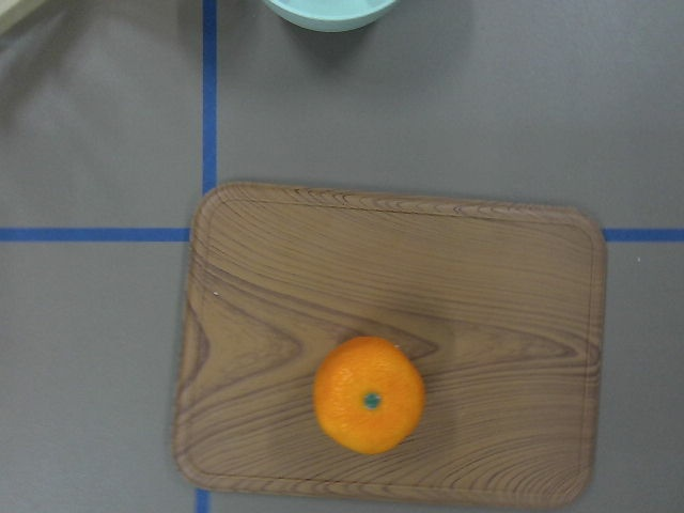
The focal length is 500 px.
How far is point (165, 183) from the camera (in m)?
0.363
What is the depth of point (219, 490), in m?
0.351
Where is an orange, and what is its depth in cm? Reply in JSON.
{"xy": [369, 389], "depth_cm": 30.9}
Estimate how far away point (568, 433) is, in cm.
36.5
